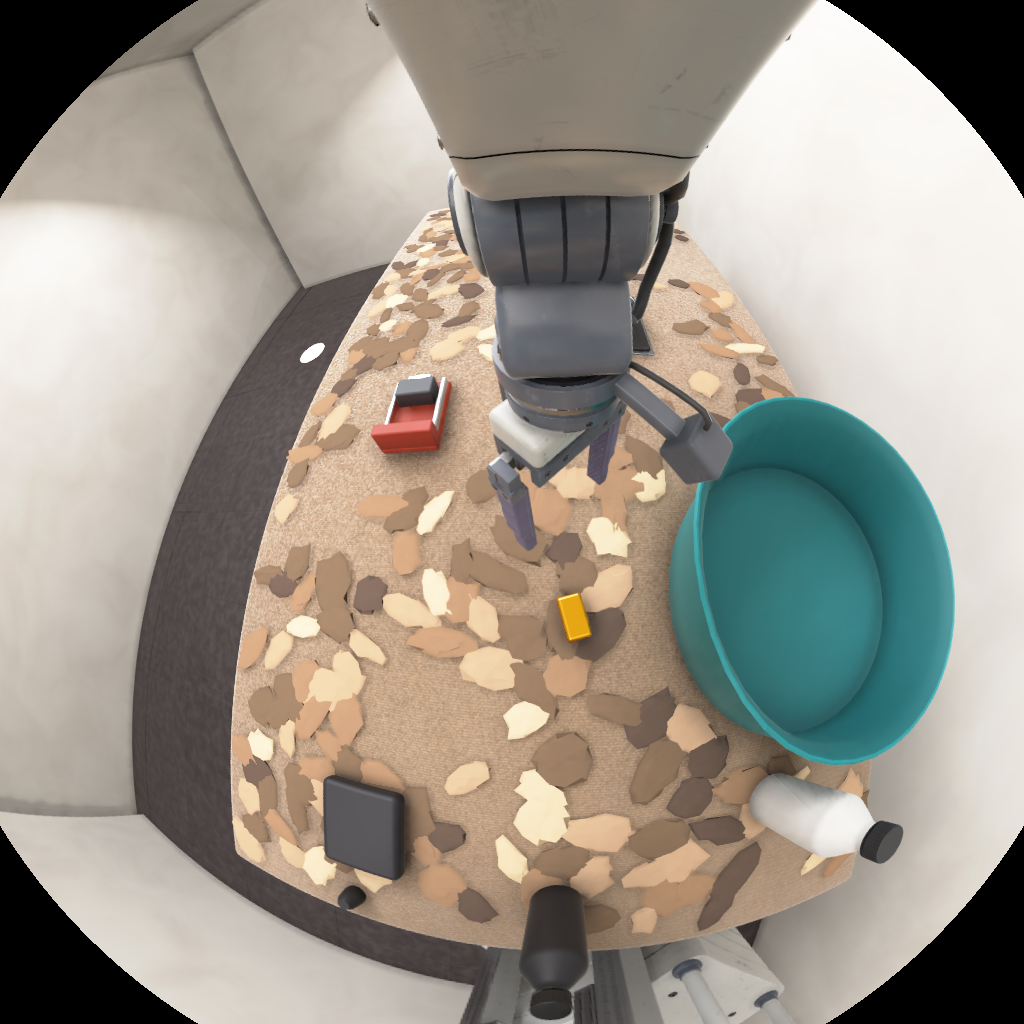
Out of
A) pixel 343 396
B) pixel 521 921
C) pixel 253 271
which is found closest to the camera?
pixel 521 921

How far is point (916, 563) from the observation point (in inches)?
9.55

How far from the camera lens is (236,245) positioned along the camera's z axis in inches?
65.71

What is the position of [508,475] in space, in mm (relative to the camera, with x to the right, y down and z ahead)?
(-2, -21, 205)

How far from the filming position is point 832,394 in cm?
70.2

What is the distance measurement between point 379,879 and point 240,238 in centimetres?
355.2

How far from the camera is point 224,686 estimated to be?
107.1cm

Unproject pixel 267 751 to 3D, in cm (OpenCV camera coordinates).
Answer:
(-32.1, 31.4, 32.5)

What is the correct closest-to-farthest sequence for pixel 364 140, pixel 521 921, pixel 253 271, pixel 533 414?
pixel 533 414
pixel 521 921
pixel 364 140
pixel 253 271

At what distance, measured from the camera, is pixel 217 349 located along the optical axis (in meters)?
1.798

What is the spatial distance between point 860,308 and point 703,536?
85.8 centimetres

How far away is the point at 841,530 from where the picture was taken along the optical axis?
13.97 inches

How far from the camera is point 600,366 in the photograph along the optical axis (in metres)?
0.136

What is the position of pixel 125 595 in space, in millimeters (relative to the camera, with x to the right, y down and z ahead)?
(-2171, 469, 1153)

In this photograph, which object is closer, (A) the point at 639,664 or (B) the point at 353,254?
(A) the point at 639,664

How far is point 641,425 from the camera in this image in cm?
47.2

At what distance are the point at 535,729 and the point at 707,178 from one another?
214.7 cm

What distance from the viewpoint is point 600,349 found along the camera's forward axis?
0.130 meters

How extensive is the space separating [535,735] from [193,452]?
8.608ft

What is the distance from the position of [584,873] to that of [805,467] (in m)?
0.566

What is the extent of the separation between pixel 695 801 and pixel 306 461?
70.3 cm

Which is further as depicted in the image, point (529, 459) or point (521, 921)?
point (521, 921)
